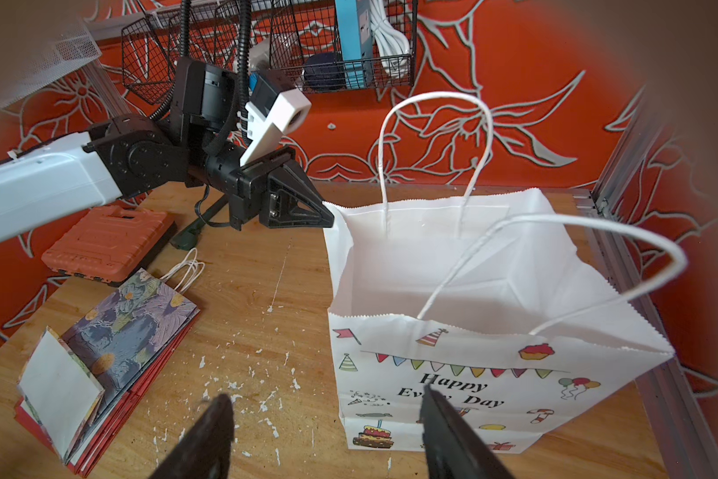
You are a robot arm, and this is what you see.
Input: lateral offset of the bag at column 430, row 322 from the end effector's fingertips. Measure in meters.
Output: 0.059 meters right
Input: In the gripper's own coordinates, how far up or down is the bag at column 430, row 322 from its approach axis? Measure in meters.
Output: 0.031 meters down
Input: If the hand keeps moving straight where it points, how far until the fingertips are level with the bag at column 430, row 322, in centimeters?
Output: ~7.4 centimeters
